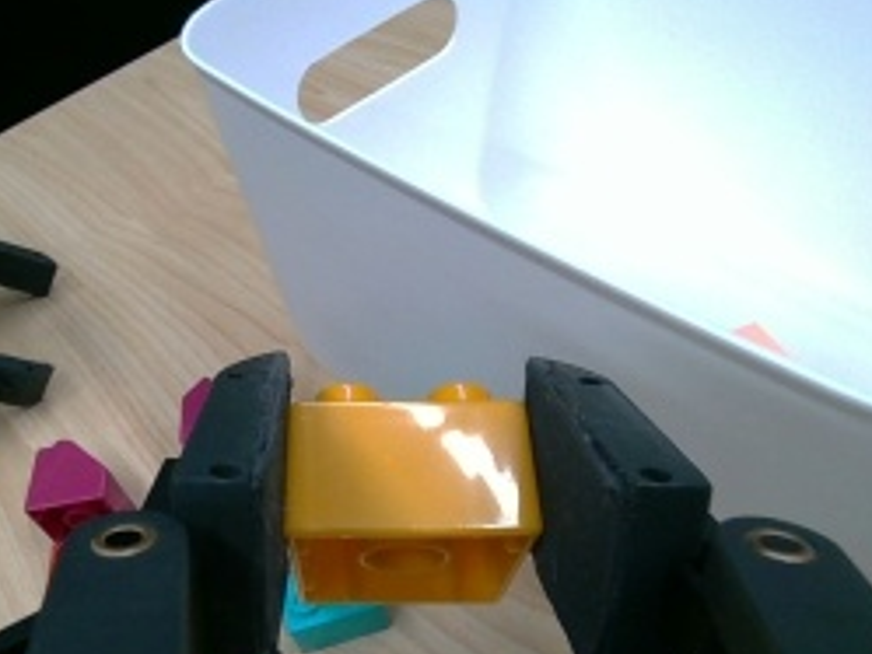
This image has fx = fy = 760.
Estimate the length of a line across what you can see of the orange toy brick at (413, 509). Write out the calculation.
True span ≈ 2.8 cm
Opposite edges: (413, 403), (413, 603)
Span in pixels = 603 - 403 = 200 px
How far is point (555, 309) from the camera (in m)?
0.151
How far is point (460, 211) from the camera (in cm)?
15.4
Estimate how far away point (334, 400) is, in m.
0.111
